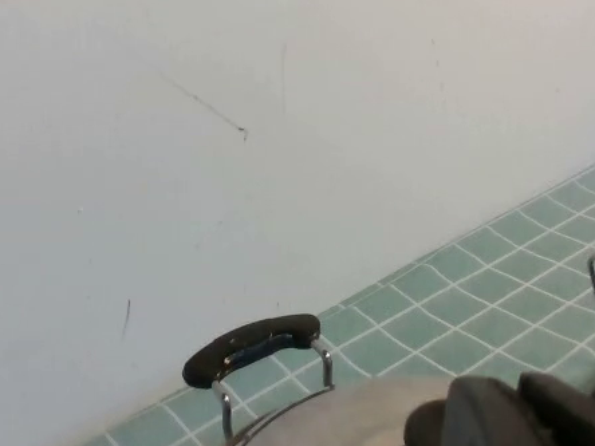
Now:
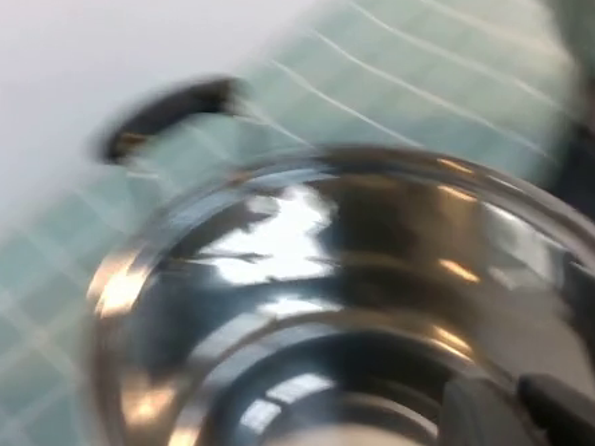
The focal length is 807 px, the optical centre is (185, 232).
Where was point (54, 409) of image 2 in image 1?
out of view
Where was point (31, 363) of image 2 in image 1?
out of view
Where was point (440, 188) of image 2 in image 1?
hidden
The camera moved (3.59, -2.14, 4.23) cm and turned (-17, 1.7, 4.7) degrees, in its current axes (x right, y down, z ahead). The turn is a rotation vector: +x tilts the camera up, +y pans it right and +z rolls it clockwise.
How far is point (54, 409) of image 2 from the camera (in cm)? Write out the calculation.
Match in image 1: out of view, so can't triangulate
Estimated depth ≈ 48.3 cm
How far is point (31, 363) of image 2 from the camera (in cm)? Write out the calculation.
Match in image 1: out of view, so can't triangulate
Estimated depth ≈ 51.0 cm
